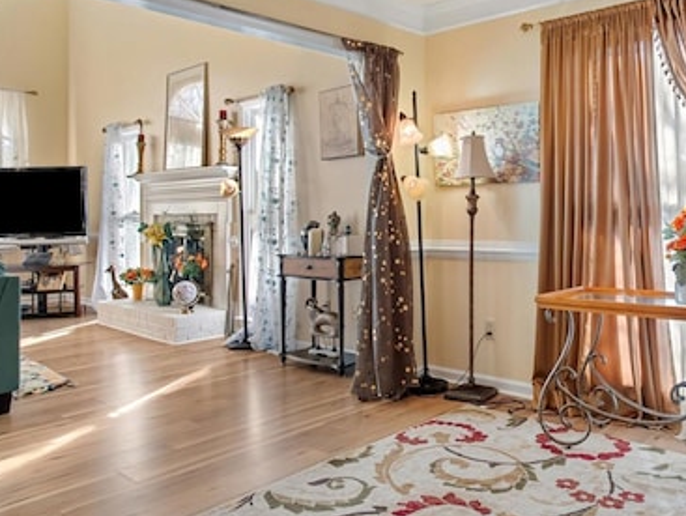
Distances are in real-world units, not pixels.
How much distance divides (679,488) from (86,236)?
736cm

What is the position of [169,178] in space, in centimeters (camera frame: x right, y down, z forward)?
(-185, -88, 714)

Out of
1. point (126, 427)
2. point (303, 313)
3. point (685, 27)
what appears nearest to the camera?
point (685, 27)

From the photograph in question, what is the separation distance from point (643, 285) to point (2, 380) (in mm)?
3745

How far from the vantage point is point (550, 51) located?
3601 mm

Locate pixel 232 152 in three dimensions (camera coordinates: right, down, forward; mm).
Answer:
(-1030, -1030, 6213)

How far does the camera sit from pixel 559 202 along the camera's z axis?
3.58 metres

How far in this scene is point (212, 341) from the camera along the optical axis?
6205mm

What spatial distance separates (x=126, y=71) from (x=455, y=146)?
510cm

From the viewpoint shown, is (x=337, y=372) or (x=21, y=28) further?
(x=21, y=28)

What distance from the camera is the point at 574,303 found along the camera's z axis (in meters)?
2.92

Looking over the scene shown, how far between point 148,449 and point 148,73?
5.28m

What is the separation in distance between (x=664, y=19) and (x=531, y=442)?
233cm

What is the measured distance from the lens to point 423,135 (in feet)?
14.7

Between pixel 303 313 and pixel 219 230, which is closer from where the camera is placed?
pixel 303 313

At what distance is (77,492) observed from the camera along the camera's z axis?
2.92 metres

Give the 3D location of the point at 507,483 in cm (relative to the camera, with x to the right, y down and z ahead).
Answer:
(71, 96, 267)

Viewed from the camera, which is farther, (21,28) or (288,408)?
(21,28)

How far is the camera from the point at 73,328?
23.5 feet

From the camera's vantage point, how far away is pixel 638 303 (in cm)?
279

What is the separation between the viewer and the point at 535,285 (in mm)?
3872

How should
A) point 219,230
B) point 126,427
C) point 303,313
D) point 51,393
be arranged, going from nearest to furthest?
point 126,427 → point 51,393 → point 303,313 → point 219,230

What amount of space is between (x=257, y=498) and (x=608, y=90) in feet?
8.97
